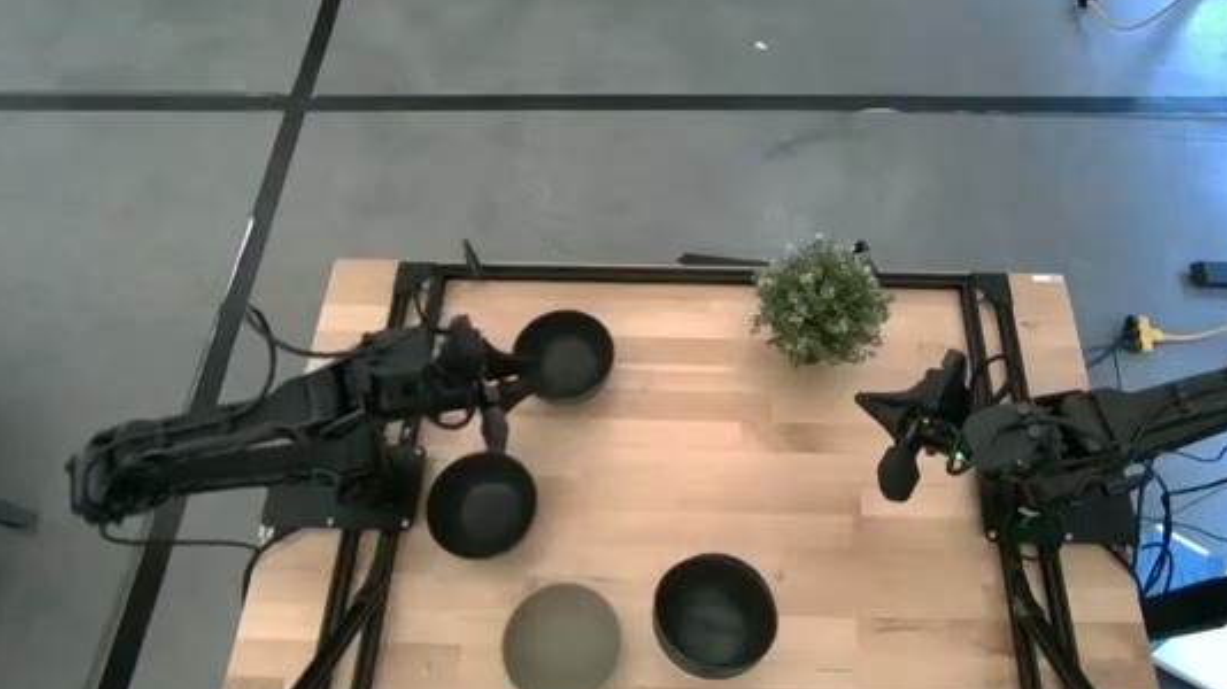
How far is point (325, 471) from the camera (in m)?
0.90
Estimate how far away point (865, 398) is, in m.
0.86
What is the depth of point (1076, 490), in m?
0.89
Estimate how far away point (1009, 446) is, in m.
0.68
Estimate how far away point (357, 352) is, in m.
0.74
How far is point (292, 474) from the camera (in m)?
0.88
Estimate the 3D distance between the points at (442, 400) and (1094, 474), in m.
0.78
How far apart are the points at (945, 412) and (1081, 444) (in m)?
0.13
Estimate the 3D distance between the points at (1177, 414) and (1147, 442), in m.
0.15
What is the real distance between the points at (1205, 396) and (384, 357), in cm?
82.8
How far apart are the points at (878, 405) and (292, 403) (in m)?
0.64
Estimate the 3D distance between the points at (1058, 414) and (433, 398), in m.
0.67
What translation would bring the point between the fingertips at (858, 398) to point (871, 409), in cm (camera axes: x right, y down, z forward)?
1.1, 1.3, -2.1
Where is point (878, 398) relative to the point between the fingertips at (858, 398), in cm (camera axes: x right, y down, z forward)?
1.9, 0.0, -2.0
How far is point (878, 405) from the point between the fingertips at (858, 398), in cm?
3.3
